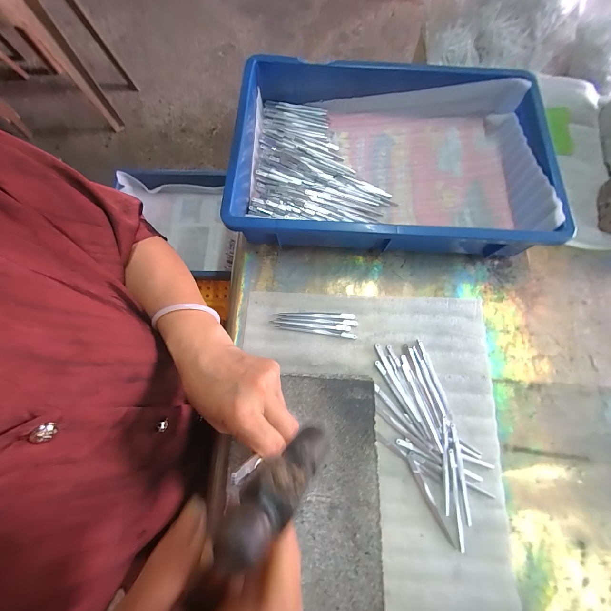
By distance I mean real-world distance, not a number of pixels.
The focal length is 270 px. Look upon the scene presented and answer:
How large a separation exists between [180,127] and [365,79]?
1.119 meters

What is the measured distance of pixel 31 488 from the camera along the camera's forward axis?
166 millimetres

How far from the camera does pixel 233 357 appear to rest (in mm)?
238

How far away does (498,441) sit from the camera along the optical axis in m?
0.330

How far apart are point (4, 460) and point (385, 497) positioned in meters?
0.335

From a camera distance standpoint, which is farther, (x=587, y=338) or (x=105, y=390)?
(x=587, y=338)

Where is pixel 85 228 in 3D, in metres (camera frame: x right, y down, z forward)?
(-0.199, -0.070, 0.245)

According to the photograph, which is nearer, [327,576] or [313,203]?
[327,576]

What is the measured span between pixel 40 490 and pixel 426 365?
36.9 centimetres

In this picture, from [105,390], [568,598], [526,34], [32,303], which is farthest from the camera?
[526,34]

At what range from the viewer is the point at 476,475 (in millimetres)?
318

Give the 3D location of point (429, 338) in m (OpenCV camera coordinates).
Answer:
(0.167, 0.044, 0.363)

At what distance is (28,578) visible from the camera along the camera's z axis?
15.7 cm

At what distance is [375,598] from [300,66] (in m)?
0.638

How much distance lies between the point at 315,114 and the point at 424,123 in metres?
0.186

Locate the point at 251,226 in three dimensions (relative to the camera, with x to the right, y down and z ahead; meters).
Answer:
(-0.066, -0.096, 0.329)

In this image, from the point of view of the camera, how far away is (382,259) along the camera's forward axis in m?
0.396

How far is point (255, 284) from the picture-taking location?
386 mm

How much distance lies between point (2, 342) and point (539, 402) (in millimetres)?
519

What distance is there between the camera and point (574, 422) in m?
0.336

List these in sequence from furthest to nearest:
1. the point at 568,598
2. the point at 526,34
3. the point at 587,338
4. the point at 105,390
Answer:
the point at 526,34 → the point at 587,338 → the point at 568,598 → the point at 105,390

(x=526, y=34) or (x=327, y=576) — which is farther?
(x=526, y=34)

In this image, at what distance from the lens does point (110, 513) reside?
0.195m
